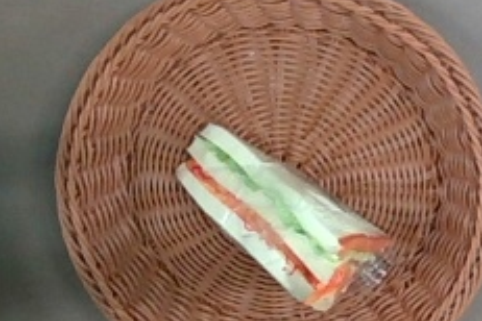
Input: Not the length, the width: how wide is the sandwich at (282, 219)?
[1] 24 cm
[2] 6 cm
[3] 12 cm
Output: [2] 6 cm
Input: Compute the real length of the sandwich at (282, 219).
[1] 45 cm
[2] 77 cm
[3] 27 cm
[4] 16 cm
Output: [4] 16 cm
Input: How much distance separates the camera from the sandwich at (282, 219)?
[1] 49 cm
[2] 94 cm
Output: [1] 49 cm
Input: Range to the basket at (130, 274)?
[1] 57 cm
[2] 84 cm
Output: [1] 57 cm
